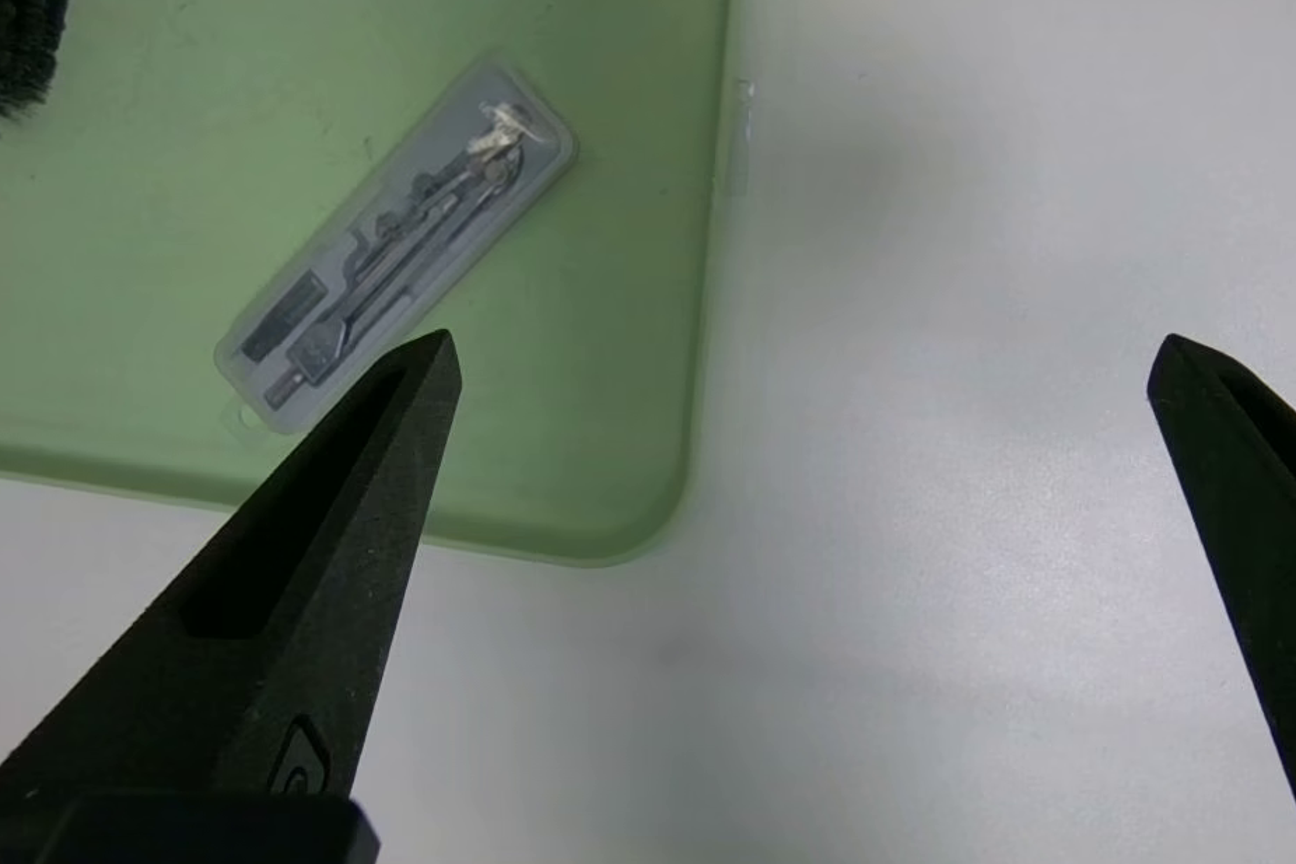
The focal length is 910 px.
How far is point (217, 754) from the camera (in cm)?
6.2
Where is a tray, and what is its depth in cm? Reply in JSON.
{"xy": [605, 314], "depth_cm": 26.2}
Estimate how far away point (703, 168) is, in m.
0.251
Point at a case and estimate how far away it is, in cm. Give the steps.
Position in the image: (392, 247)
Edge pixels: (246, 404), (537, 95)
Apparent size = √((537 - 246)² + (404 - 95)²) = 424 px
True size ≈ 12.5 cm
Distance = focal length × true size / apparent size = 910 × 12.5 / 424 = 26.8 cm
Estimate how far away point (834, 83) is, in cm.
24.5
